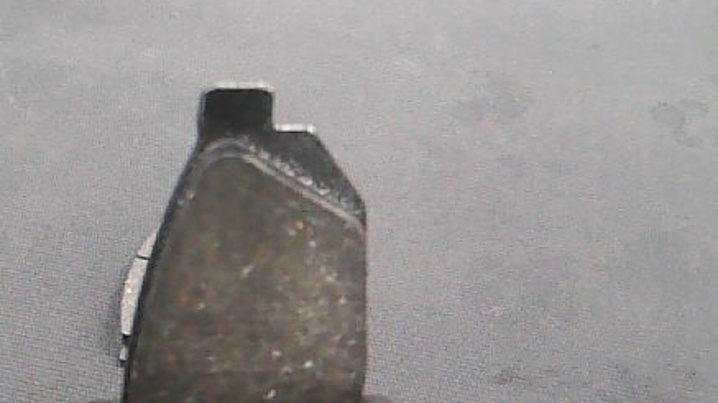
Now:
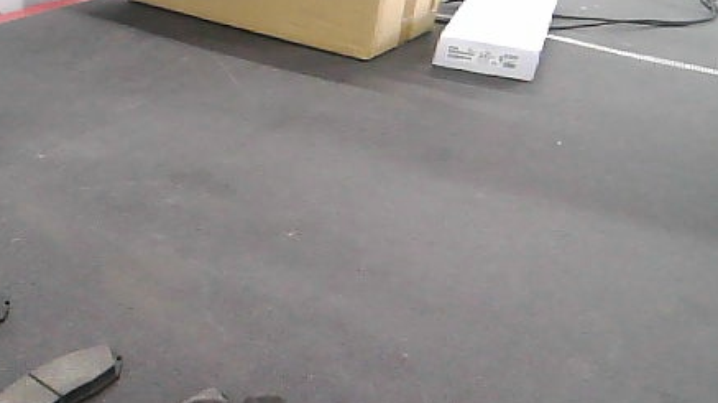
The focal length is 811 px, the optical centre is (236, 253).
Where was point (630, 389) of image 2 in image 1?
[457, 76]
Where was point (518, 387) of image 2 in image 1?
[348, 100]
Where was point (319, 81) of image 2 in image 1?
out of view
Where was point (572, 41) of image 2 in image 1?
out of view
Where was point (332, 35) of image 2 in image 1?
out of view
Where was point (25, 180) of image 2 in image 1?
out of view
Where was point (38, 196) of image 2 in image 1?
out of view
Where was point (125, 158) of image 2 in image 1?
out of view
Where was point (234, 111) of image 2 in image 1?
out of view
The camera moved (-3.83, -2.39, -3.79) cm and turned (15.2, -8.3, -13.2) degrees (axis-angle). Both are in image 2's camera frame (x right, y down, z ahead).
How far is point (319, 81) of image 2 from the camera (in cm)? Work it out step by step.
Same point in image 1: out of view, so can't triangulate
Depth by eye ≈ 110.2 cm
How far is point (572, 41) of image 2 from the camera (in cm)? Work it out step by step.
Same point in image 1: out of view, so can't triangulate
Depth by eye ≈ 137.1 cm
